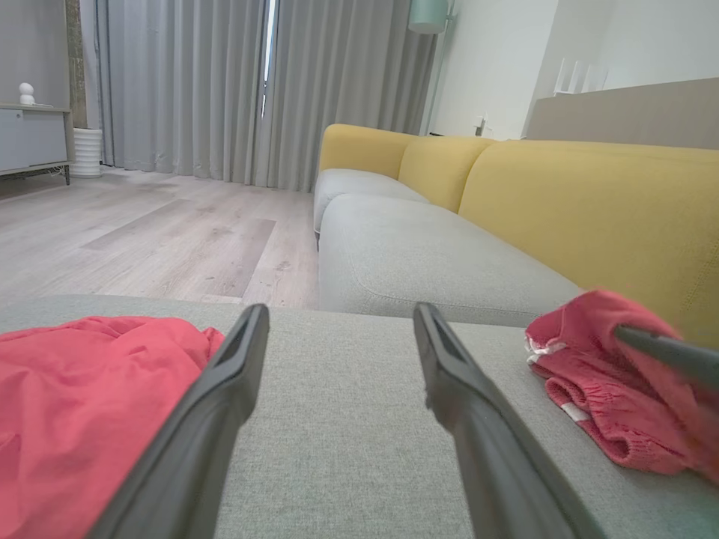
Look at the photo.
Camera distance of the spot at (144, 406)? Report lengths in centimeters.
18.9 cm
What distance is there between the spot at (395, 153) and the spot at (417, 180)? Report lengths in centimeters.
57.4 cm
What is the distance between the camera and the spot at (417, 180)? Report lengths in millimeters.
2304 mm
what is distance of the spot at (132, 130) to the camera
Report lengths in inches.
128.3 in
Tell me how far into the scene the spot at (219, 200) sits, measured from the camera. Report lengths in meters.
2.686 m
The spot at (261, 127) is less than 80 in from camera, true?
No
